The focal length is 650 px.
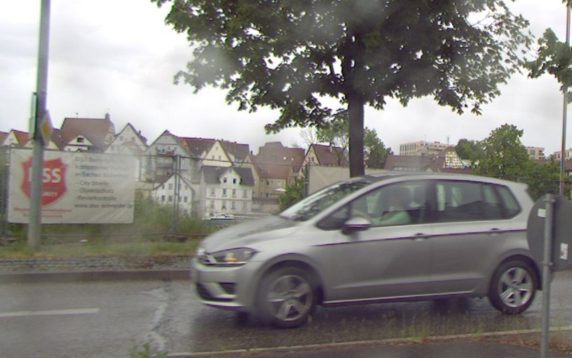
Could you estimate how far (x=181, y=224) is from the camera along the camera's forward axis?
1711cm

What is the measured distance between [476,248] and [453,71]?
238 inches

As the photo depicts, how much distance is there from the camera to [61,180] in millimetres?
14982

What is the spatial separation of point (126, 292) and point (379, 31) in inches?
212

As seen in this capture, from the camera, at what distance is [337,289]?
6.81 metres

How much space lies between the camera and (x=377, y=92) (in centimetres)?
1252

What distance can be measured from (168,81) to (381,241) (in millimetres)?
7329

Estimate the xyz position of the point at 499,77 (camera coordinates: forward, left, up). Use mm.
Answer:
(12389, -4195, 1934)

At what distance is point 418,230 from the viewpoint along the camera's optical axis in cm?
698

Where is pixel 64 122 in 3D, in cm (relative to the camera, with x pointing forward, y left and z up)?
(1065, 332, 83)

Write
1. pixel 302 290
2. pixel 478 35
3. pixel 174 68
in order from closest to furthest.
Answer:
pixel 302 290 < pixel 478 35 < pixel 174 68

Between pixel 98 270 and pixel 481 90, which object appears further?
pixel 481 90

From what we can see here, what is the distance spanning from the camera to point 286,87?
38.3ft

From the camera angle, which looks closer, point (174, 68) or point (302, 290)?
point (302, 290)

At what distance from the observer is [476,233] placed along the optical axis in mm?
7158

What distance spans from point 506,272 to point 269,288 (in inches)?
106

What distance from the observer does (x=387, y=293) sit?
272 inches

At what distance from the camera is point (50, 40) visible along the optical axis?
1057 cm

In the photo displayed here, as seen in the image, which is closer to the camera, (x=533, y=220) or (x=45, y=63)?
(x=533, y=220)

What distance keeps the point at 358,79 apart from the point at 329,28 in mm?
981

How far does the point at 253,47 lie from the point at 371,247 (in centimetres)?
460

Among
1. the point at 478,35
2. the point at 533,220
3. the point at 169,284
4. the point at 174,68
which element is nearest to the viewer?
the point at 533,220

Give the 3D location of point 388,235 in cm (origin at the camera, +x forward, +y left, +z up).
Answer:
(686, -109, -58)
